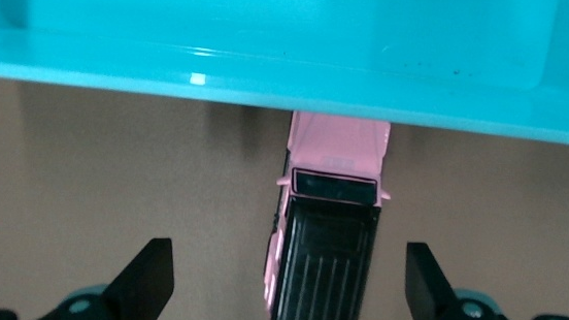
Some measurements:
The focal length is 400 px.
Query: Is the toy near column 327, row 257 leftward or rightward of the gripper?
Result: Right
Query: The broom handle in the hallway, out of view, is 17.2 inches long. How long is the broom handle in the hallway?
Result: 17.2 inches
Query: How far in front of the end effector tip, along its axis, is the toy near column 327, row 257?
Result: Around 1.1 cm
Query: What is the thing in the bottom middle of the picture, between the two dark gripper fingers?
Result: A pink and black toy car
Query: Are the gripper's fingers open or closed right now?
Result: The gripper's fingers are open, with a wide gap between them.
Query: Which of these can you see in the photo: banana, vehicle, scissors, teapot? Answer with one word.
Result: Vehicle
